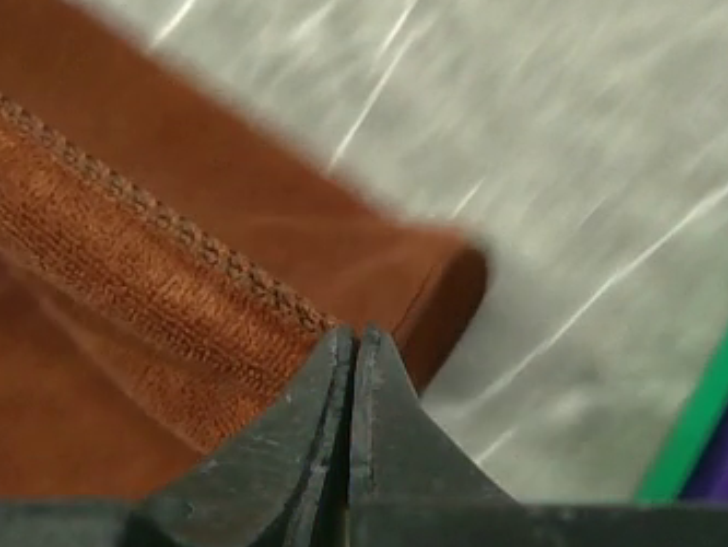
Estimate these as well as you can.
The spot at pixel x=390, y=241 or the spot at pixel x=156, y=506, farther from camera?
the spot at pixel x=390, y=241

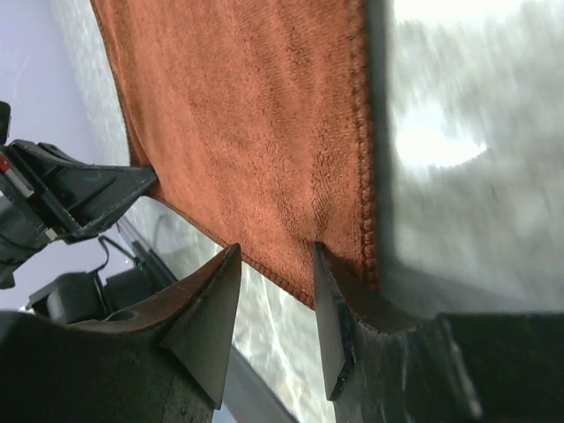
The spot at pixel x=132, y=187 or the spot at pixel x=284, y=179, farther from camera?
the spot at pixel x=132, y=187

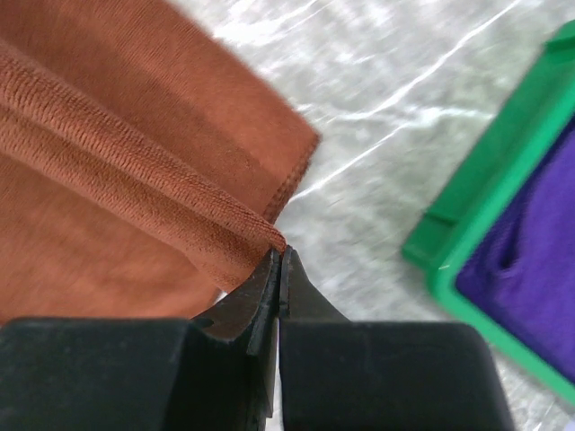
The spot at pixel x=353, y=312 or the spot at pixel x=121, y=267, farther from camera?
the spot at pixel x=353, y=312

